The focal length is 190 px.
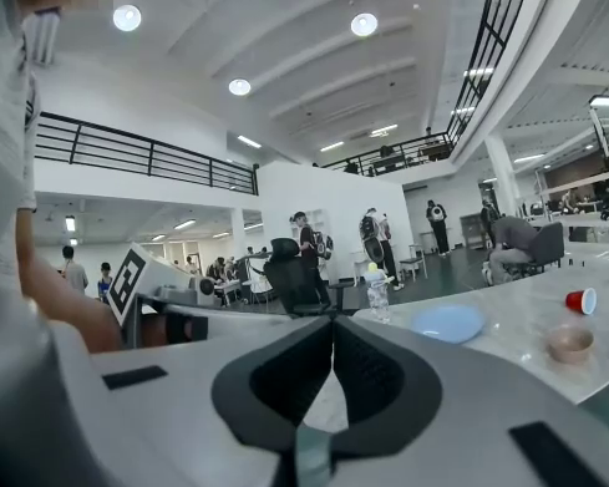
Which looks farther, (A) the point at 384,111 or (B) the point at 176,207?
(A) the point at 384,111

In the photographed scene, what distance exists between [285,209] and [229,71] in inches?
173.06

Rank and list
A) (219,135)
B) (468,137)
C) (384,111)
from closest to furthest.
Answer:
1. (468,137)
2. (219,135)
3. (384,111)

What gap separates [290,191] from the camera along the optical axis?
4970mm

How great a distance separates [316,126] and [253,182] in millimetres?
3831

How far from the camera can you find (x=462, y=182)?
4.584m

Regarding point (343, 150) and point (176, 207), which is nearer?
point (176, 207)

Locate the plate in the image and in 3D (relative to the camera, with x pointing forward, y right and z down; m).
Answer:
(447, 323), at (0.516, 0.480, 0.291)

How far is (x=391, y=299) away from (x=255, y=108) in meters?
7.077

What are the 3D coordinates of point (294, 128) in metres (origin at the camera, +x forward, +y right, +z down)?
(6.989, -0.534, -4.696)

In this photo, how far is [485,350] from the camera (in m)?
0.322

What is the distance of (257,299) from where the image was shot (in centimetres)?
410.2

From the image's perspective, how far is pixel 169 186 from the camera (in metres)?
3.495

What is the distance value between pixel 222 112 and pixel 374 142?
626.7cm

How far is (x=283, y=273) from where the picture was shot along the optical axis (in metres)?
1.449

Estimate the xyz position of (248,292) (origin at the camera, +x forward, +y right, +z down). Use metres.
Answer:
(4.155, -1.248, 1.077)

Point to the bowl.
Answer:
(569, 343)

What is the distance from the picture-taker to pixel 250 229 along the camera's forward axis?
667.4 cm

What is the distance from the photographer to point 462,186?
4599mm
